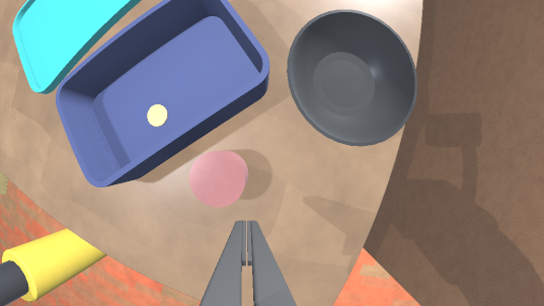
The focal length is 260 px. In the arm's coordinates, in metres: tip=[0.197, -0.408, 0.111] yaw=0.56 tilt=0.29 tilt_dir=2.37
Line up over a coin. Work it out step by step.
Coin: at (157, 116)
Going straight down, the gripper lands at: (252, 194)
Gap right in the picture ≈ -0.095 m
Gap up in the picture ≈ 0.078 m
Picture right, in the arm's axes = (cos(yaw), sin(yaw)) = (cos(0.56), sin(0.56)) = (0.847, 0.531)
Picture up, in the arm's axes = (-sin(yaw), cos(yaw)) = (-0.531, 0.847)
Move = gap right × picture right + gap up × picture up = -0.095 × (0.847, 0.531) + 0.078 × (-0.531, 0.847) = (-0.122, 0.016) m
Target = tip + move = (0.197, -0.408) + (-0.122, 0.016) = (0.075, -0.392) m
Distance to move = √((-0.122)² + 0.016²) = 0.123 m
Lined up already (within 0.02 m)? 0.123 ≥ 0.02, so no
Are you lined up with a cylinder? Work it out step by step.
Cylinder: at (218, 177)
Going straight down, the gripper lands at: (252, 194)
Gap right in the picture ≈ -0.025 m
Gap up in the picture ≈ 0.022 m
Picture right, in the arm's axes = (cos(yaw), sin(yaw)) = (cos(0.56), sin(0.56)) = (0.847, 0.531)
Picture up, in the arm's axes = (-sin(yaw), cos(yaw)) = (-0.531, 0.847)
Move = gap right × picture right + gap up × picture up = -0.025 × (0.847, 0.531) + 0.022 × (-0.531, 0.847) = (-0.033, 0.005) m
Target = tip + move = (0.197, -0.408) + (-0.033, 0.005) = (0.164, -0.403) m
Distance to move = √((-0.033)² + 0.005²) = 0.033 m
Lined up (within 0.02 m)? 0.033 ≥ 0.02, so no
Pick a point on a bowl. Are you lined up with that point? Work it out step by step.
Bowl: at (352, 77)
Going straight down, the gripper lands at: (252, 194)
Gap right in the picture ≈ 0.102 m
Gap up in the picture ≈ 0.113 m
Picture right, in the arm's axes = (cos(yaw), sin(yaw)) = (cos(0.56), sin(0.56)) = (0.847, 0.531)
Picture up, in the arm's axes = (-sin(yaw), cos(yaw)) = (-0.531, 0.847)
Move = gap right × picture right + gap up × picture up = 0.102 × (0.847, 0.531) + 0.113 × (-0.531, 0.847) = (0.026, 0.150) m
Target = tip + move = (0.197, -0.408) + (0.026, 0.150) = (0.223, -0.258) m
Distance to move = √(0.026² + 0.150²) = 0.152 m
Lined up (within 0.02 m)? 0.152 ≥ 0.02, so no
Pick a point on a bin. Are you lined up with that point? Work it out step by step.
Bin: at (166, 73)
Going straight down, the gripper lands at: (252, 194)
Gap right in the picture ≈ -0.088 m
Gap up in the picture ≈ 0.121 m
Picture right, in the arm's axes = (cos(yaw), sin(yaw)) = (cos(0.56), sin(0.56)) = (0.847, 0.531)
Picture up, in the arm's axes = (-sin(yaw), cos(yaw)) = (-0.531, 0.847)
Move = gap right × picture right + gap up × picture up = -0.088 × (0.847, 0.531) + 0.121 × (-0.531, 0.847) = (-0.139, 0.056) m
Target = tip + move = (0.197, -0.408) + (-0.139, 0.056) = (0.058, -0.352) m
Distance to move = √((-0.139)² + 0.056²) = 0.150 m
Lined up (within 0.02 m)? 0.150 ≥ 0.02, so no
